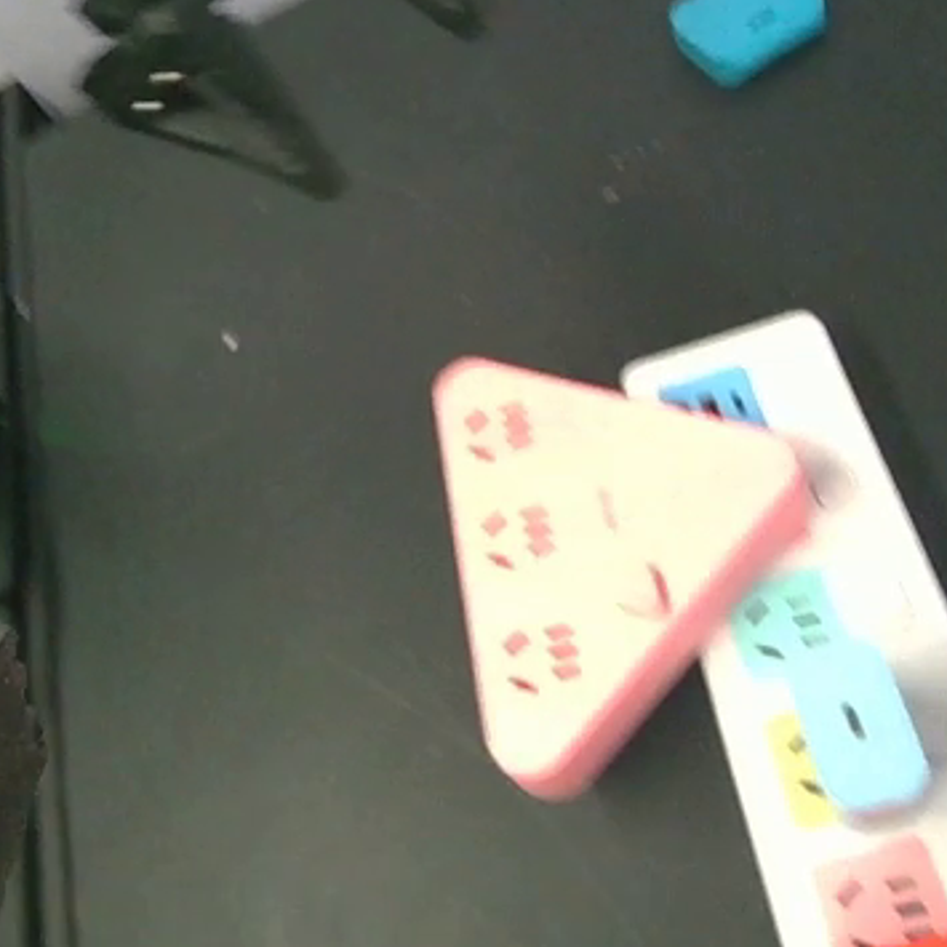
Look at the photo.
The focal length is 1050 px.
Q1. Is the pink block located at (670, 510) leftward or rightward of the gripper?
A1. right

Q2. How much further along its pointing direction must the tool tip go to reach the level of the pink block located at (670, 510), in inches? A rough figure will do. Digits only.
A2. 8

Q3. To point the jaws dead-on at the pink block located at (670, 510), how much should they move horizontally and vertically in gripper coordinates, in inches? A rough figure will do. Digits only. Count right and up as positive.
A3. [2, -5]

